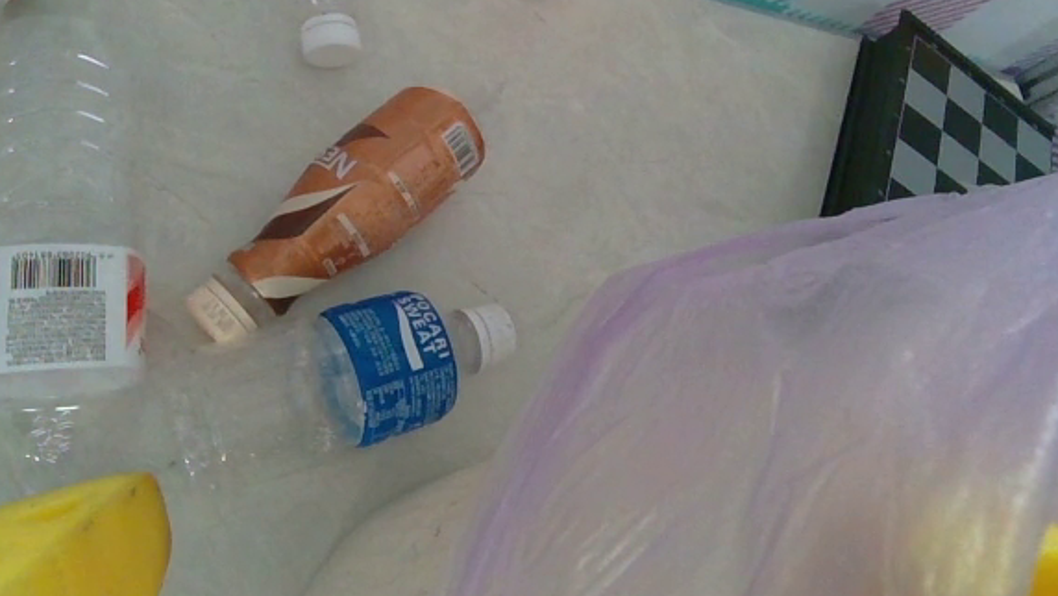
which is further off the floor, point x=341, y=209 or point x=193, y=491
point x=341, y=209
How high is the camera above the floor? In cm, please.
36.0 centimetres
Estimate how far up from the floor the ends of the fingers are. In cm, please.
26.8 centimetres
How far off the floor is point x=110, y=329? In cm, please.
5.8 centimetres
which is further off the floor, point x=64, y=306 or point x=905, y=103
point x=64, y=306
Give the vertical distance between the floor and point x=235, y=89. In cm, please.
0.0 centimetres
